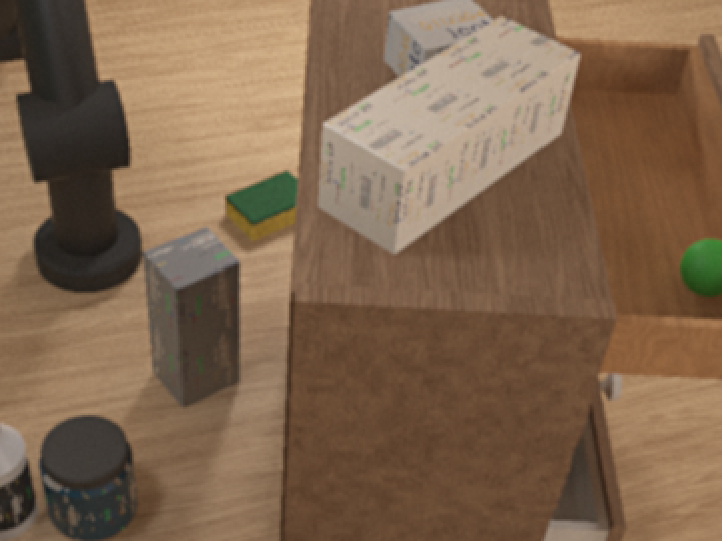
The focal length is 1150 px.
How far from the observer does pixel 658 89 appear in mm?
1079

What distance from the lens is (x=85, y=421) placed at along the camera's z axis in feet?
3.48

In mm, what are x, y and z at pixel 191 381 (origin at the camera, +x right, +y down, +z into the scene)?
(-177, 116, 1187)

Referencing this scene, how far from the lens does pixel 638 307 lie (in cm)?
86.8

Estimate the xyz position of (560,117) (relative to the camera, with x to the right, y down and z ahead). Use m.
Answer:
(0.148, -0.114, 0.872)

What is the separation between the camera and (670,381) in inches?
50.74

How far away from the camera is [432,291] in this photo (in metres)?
0.75

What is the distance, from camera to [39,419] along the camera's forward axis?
1180 millimetres

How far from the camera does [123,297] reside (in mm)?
1322

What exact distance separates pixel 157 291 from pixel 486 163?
442 millimetres

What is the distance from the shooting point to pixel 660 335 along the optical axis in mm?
794

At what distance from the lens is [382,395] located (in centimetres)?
79.6

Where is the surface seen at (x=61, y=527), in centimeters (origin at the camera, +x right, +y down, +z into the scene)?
(-28.4, 24.4, 106.5)
